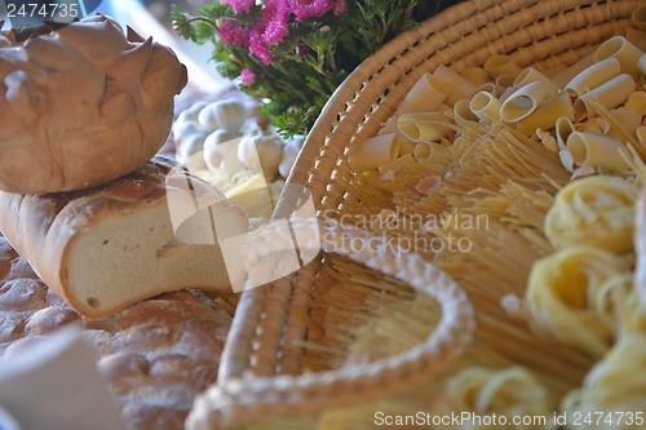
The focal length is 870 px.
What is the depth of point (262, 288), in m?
0.57
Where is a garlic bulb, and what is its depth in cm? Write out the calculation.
Pixel: (261, 153)
Edge pixels: (248, 133), (275, 174)
Size in pixels = √((275 − 248)² + (174 − 133)²) = 49 px
Physical size ≈ 4.9 cm
Distance = focal length × physical size / size in pixels = 870 × 4.9 / 49 = 87.0 cm
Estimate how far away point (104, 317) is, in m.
0.64
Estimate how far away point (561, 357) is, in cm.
48.6
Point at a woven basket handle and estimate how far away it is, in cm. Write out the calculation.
Pixel: (352, 376)
Edge pixels: (189, 428), (450, 278)
Size in pixels = √((450 − 189)² + (428 − 278)²) = 301 px
Physical size ≈ 15.9 cm
Distance = focal length × physical size / size in pixels = 870 × 15.9 / 301 = 46.0 cm
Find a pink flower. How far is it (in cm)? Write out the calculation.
Pixel: (259, 44)
Edge pixels: (255, 25), (265, 63)
Size in pixels = √((265 − 255)² + (63 − 25)²) = 39 px
Physical size ≈ 3.5 cm
Distance = focal length × physical size / size in pixels = 870 × 3.5 / 39 = 78.1 cm
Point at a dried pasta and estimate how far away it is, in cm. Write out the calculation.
Pixel: (575, 297)
Edge pixels: (575, 344), (576, 247)
Size in pixels = √((576 − 575)² + (344 − 247)²) = 97 px
Physical size ≈ 5.2 cm
Distance = focal length × physical size / size in pixels = 870 × 5.2 / 97 = 46.6 cm
